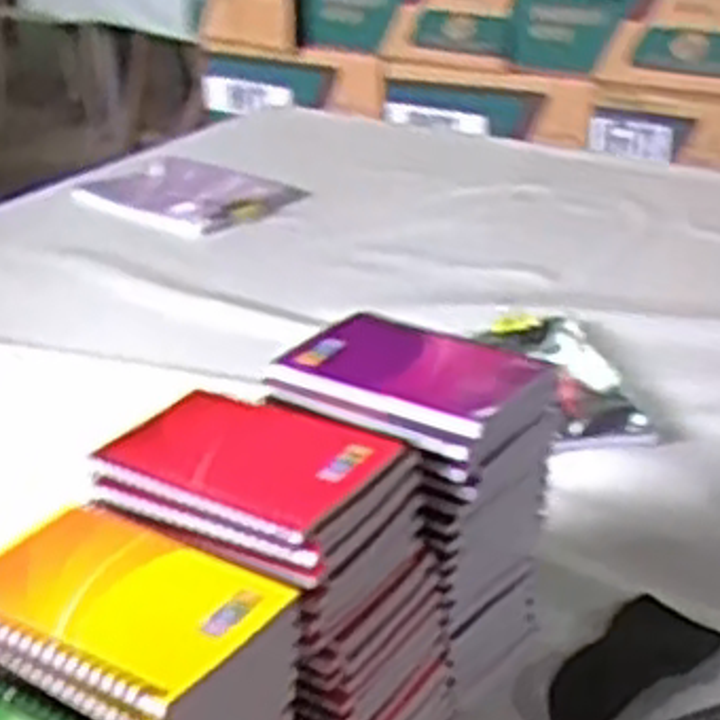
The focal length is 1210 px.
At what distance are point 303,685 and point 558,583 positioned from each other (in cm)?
24.5

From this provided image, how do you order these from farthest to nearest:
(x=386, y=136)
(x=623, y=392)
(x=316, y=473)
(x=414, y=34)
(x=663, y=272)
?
(x=414, y=34), (x=386, y=136), (x=663, y=272), (x=623, y=392), (x=316, y=473)

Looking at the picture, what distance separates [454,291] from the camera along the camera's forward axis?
112.7 centimetres

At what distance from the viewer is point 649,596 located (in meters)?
0.710

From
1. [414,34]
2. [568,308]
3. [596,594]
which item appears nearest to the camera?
[596,594]

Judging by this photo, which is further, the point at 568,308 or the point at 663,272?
the point at 663,272

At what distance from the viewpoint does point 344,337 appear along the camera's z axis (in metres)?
0.648

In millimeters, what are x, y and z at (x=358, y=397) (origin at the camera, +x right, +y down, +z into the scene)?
(0, 18, 596)

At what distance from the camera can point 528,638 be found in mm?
715

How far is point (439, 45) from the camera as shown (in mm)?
1970

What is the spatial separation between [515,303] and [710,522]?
13.62 inches

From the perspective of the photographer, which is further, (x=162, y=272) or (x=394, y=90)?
(x=394, y=90)

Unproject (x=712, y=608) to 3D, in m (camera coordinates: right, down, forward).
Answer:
(0.209, 0.147, 0.701)

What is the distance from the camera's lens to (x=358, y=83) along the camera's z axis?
2.068 m

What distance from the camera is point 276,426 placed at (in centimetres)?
60.0

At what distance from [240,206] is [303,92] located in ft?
2.985

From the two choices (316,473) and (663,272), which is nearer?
(316,473)

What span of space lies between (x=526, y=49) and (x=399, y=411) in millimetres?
1412

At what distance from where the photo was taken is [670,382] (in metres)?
0.967

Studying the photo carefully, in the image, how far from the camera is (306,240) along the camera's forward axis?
4.106 ft

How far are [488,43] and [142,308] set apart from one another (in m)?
1.022

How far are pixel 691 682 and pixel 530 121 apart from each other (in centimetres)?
152.2

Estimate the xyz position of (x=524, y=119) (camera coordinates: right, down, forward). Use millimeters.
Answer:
(278, -404, 2079)
